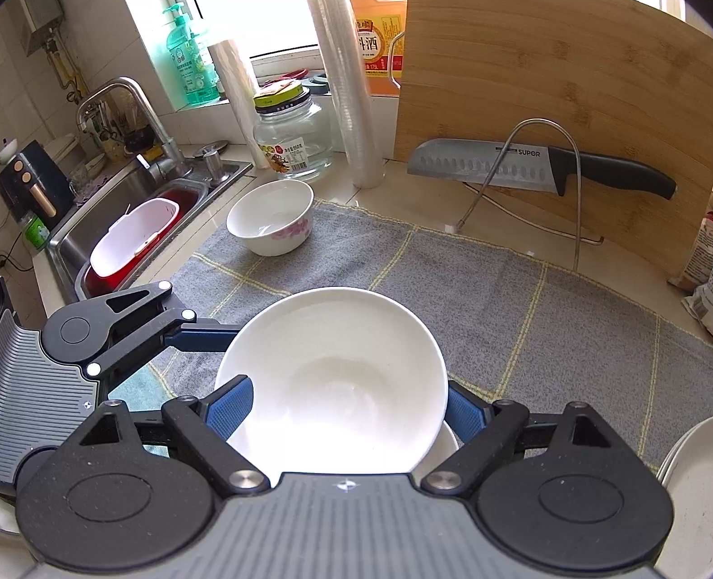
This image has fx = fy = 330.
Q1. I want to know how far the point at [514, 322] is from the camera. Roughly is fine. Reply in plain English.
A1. The point at [514, 322] has a depth from the camera of 11 in.

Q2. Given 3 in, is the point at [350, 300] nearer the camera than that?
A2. Nope.

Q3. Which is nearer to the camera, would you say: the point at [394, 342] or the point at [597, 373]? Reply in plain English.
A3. Between the point at [394, 342] and the point at [597, 373], the one more in the foreground is the point at [394, 342].

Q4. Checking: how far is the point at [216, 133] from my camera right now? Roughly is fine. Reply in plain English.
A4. The point at [216, 133] has a depth from the camera of 27 in.

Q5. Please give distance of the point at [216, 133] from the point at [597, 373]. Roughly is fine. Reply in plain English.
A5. Taking depth into account, the point at [216, 133] and the point at [597, 373] are 32 in apart.

